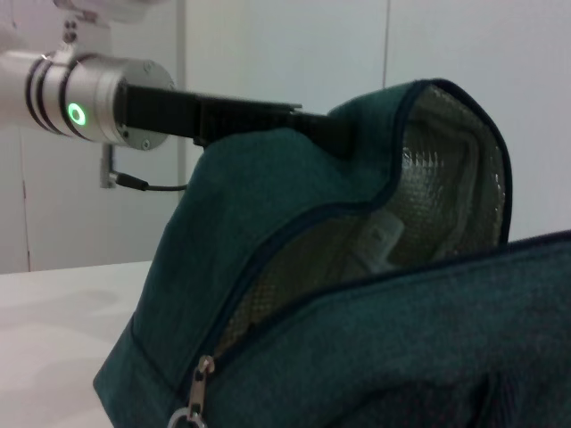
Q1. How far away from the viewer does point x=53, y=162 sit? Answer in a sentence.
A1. Point x=53, y=162 appears at a camera distance of 100.4 cm.

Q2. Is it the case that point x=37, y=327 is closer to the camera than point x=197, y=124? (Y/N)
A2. N

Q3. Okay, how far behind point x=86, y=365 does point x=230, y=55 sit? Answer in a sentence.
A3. The depth gap between point x=86, y=365 and the farther point x=230, y=55 is 39.4 cm.

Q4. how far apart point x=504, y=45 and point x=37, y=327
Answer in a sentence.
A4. A straight line from point x=504, y=45 to point x=37, y=327 would be 54.1 cm long.

